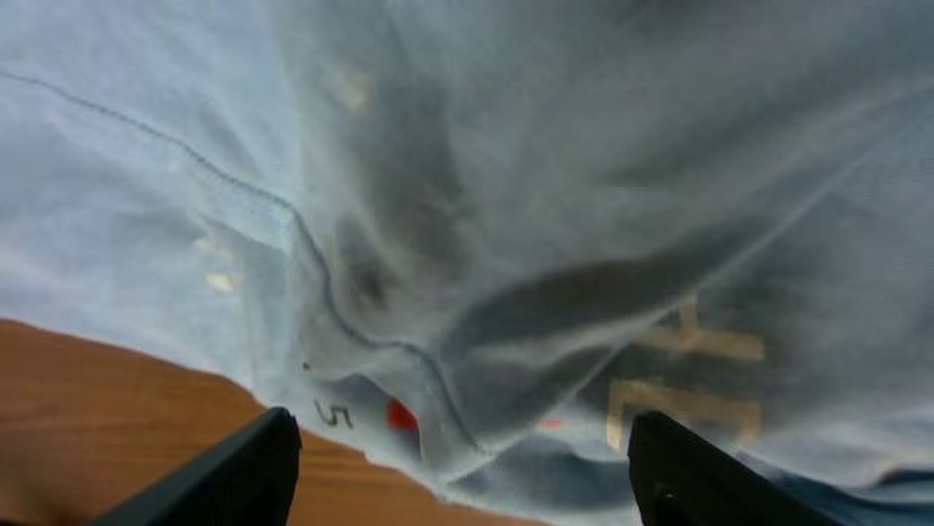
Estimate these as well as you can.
Give the depth of the fabric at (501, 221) relative to the camera. I need it in meters. Leave out the unit. 0.119
Looking through the wrist camera, do I go up or down to face the fabric head-on? up
Which direction and how far sideways to align the fingertips with the fabric? I need it in meters. right by 0.010
